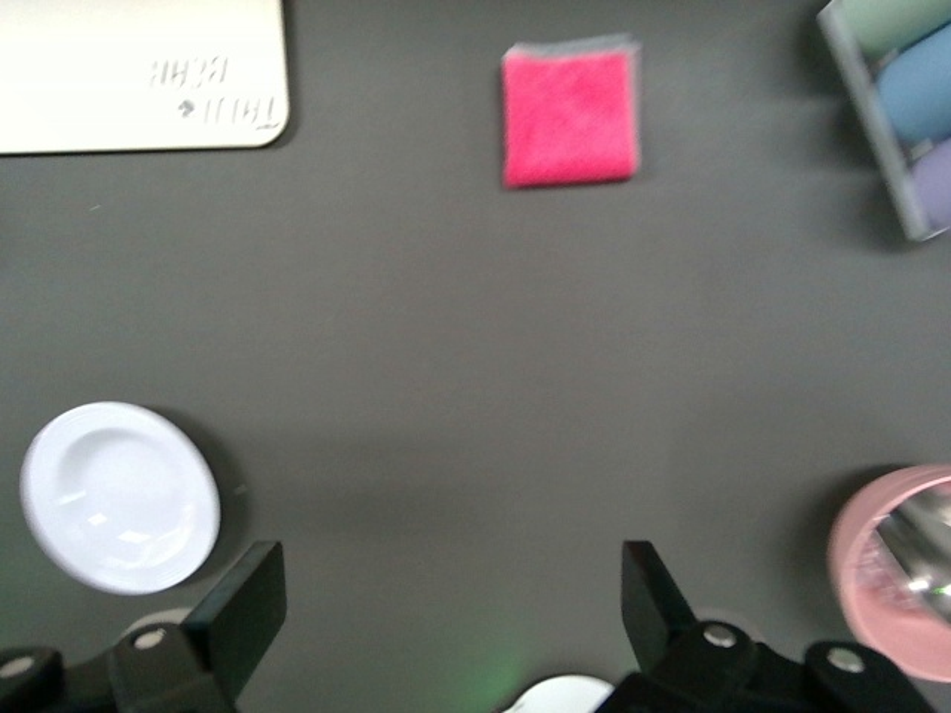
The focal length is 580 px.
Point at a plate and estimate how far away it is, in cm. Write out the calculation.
Position in the image: (116, 486)
Endpoints: (47, 426), (192, 571)
Apparent size = √((192 − 47)² + (571 − 426)²) = 205 px
Real size ≈ 22.2 cm
Depth = focal length × real size ÷ apparent size = 580 × 22.2 ÷ 205 = 62.8 cm
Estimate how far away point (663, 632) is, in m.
0.113
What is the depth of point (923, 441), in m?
0.556
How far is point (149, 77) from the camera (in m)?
0.563
